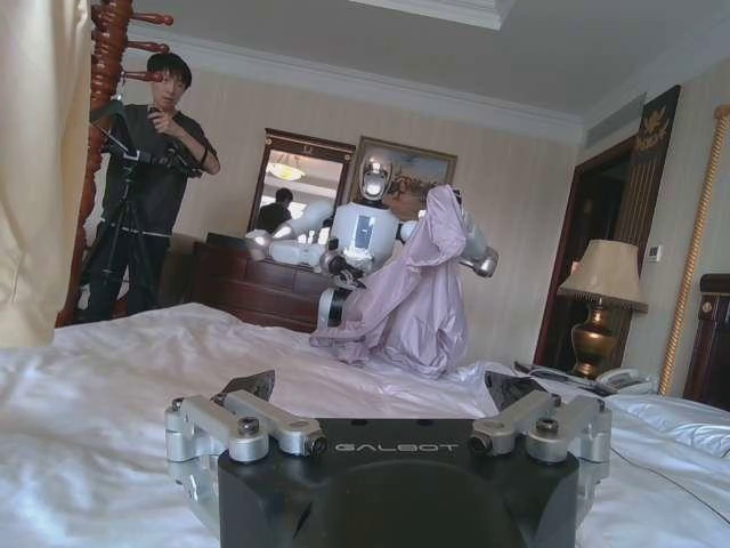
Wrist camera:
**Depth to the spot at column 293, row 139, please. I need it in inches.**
142.6 in from the camera.

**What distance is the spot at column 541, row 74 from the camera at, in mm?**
The spot at column 541, row 74 sits about 3120 mm away.

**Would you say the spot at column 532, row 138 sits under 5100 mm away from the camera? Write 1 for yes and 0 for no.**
1

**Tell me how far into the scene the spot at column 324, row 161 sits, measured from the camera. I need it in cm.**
365.7 cm, roughly.

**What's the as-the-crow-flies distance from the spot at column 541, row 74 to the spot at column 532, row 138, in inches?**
Roughly 24.7 in in a straight line.

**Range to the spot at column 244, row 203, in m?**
Maybe 3.724 m.

